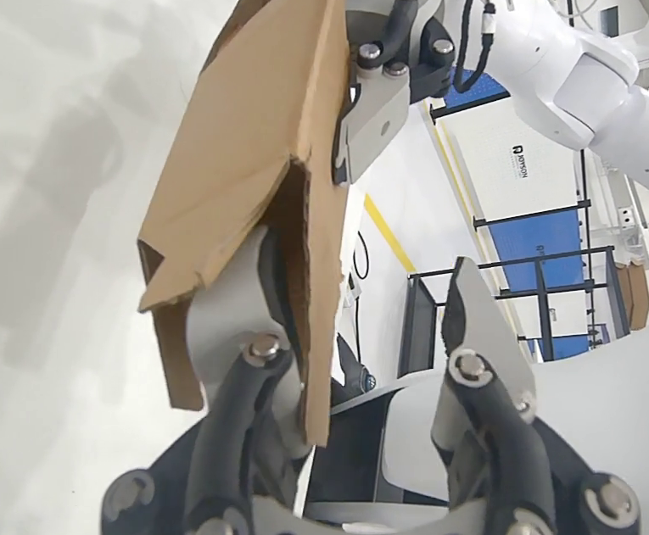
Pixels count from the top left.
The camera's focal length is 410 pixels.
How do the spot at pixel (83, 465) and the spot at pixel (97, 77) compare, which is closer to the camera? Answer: the spot at pixel (83, 465)
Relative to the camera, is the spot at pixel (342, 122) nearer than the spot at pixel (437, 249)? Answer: yes
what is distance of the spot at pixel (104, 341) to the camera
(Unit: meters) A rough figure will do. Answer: 0.25 metres
